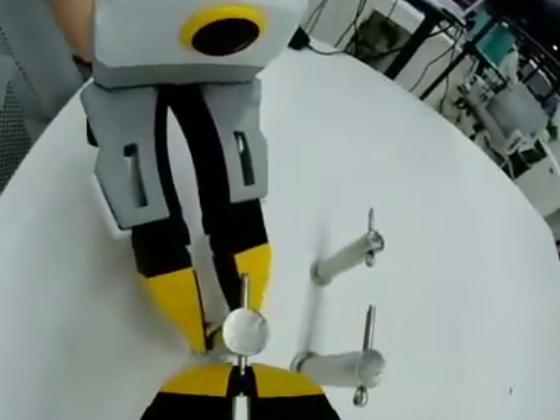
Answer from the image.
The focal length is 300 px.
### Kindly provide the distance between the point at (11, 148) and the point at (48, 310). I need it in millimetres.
138

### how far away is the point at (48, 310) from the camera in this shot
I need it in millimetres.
124

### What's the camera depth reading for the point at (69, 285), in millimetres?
137

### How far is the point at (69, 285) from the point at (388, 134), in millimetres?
374

